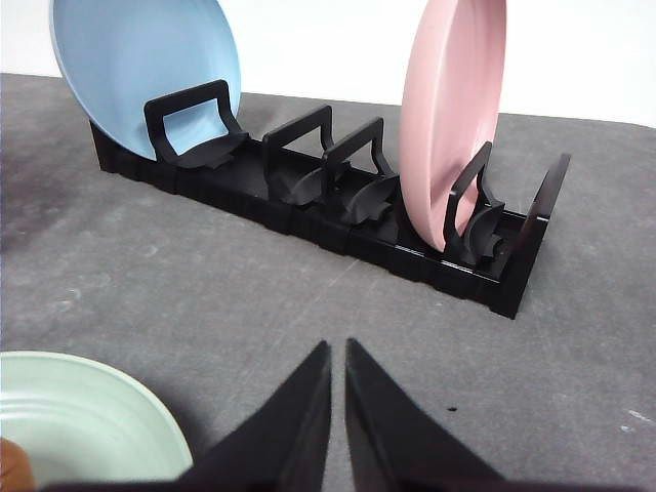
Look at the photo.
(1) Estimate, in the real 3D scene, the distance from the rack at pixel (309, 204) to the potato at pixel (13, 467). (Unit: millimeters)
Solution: 271 mm
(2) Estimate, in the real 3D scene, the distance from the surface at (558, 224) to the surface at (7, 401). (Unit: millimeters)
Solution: 421 mm
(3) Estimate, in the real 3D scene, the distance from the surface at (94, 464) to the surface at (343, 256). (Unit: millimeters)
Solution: 210 mm
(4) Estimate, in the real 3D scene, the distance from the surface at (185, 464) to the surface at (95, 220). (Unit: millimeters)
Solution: 253 mm
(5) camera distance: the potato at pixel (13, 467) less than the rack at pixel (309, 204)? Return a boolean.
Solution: True
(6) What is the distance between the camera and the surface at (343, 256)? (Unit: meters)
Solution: 0.360 m
